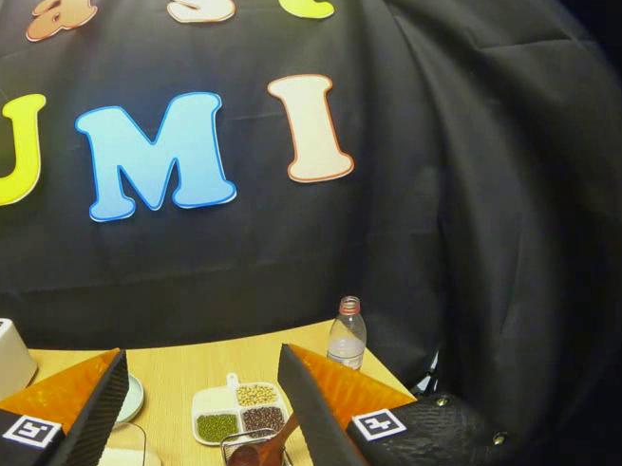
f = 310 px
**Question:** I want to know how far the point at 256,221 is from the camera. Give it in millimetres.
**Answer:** approximately 715mm

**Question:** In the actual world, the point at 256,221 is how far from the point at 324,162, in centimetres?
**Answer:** approximately 24.0cm

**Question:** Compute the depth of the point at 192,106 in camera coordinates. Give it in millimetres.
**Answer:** approximately 623mm

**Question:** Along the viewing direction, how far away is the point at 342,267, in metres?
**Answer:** approximately 0.821m

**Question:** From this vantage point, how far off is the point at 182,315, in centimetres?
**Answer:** approximately 67.9cm

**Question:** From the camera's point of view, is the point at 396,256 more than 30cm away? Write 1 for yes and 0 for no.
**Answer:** 1

